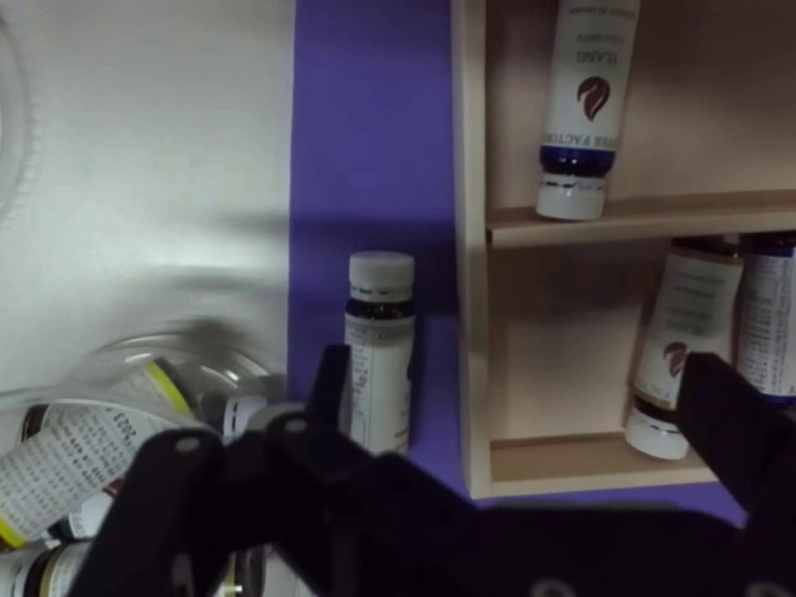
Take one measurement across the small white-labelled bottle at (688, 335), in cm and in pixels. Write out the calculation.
Real span ≈ 8.0 cm
Edges: (655, 456), (715, 237)
Span in the image = sqrt((715 - 655)^2 + (456 - 237)^2) = 227 px
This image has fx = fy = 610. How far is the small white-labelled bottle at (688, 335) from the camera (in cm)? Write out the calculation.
Distance = focal length * real span / span in the image = 610 * 8.0 / 227 = 21.5 cm
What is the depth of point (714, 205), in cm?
21.8
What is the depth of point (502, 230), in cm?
19.0
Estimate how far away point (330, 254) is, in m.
0.213
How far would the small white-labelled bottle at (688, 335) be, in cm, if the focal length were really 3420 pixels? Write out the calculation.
Distance = focal length * real span / span in the image = 3420 * 8.0 / 227 = 120.5 cm
